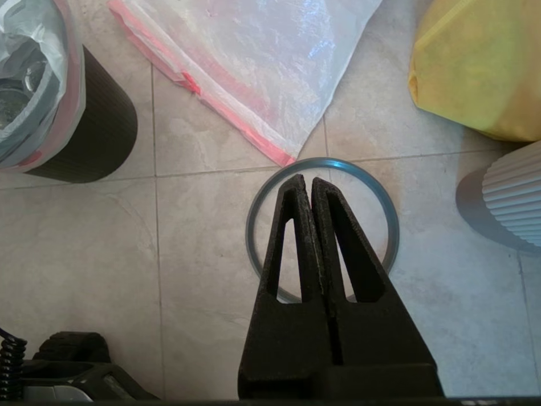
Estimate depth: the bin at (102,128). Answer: Approximately 21.1 inches.
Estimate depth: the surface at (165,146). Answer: Approximately 25.6 inches.
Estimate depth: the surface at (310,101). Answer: Approximately 24.3 inches.
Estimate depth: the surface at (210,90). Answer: Approximately 25.1 inches.
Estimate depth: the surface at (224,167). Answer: Approximately 25.2 inches.
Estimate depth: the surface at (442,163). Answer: Approximately 24.2 inches.
